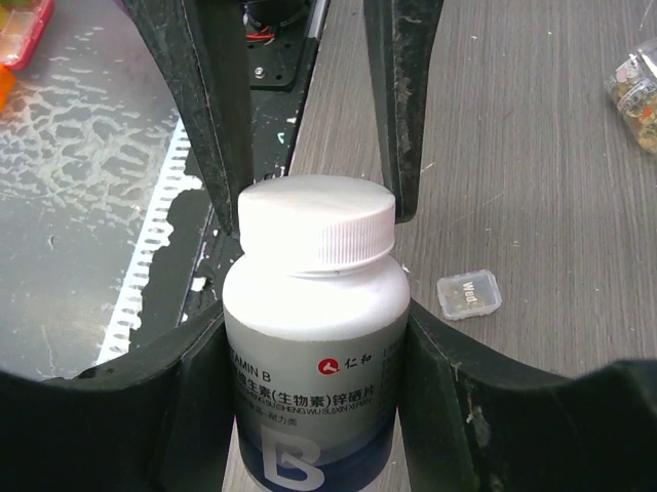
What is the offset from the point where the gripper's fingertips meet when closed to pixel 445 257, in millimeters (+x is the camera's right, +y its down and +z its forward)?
(97, -12, 165)

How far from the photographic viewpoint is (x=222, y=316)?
114mm

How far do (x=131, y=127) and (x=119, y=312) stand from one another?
19.7 centimetres

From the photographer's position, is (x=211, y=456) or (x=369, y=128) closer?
(x=211, y=456)

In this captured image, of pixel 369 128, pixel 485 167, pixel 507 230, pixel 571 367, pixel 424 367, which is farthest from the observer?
pixel 369 128

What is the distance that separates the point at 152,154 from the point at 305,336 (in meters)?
0.373

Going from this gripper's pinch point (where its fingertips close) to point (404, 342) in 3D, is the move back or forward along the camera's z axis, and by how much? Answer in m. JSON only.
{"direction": "back", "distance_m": 0.039}

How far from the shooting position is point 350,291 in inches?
3.66

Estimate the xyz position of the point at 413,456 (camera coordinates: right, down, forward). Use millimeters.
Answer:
(24, 55, 106)

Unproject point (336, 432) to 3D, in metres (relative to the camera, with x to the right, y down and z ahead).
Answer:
(0.003, 0.046, 0.101)

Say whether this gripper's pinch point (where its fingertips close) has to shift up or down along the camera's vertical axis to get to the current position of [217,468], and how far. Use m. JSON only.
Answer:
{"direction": "down", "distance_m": 0.041}

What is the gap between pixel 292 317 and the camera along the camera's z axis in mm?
91

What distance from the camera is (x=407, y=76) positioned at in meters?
0.087

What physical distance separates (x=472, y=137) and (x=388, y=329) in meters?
0.296

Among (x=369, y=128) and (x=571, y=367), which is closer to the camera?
(x=571, y=367)

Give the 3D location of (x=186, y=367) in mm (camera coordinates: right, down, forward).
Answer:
(-29, 25, 85)

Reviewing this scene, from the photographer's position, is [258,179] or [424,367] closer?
[424,367]

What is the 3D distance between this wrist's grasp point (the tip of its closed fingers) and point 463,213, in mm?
214

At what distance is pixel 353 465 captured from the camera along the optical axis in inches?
4.28

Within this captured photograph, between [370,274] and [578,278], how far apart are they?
261 millimetres

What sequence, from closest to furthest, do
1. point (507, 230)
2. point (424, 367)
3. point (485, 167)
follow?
point (424, 367), point (507, 230), point (485, 167)

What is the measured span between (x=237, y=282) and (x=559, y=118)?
0.342 meters

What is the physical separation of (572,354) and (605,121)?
193 millimetres

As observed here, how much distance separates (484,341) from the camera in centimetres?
28.9

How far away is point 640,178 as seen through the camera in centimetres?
30.5

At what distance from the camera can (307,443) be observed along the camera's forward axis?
10.2 centimetres

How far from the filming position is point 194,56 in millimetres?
85
